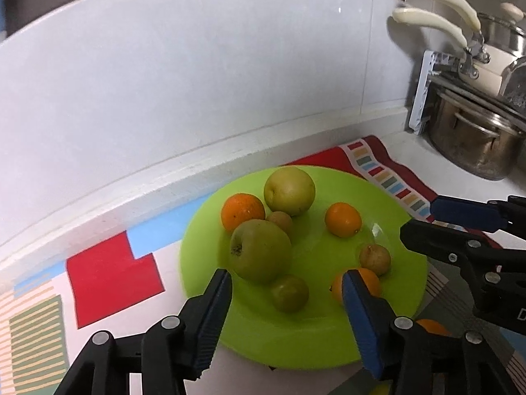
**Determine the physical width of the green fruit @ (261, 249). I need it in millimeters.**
48 mm

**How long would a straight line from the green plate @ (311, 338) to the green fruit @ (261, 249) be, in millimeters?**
74 mm

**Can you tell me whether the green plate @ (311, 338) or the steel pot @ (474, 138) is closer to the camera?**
the green plate

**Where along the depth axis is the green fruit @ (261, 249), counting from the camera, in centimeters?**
18.0 cm

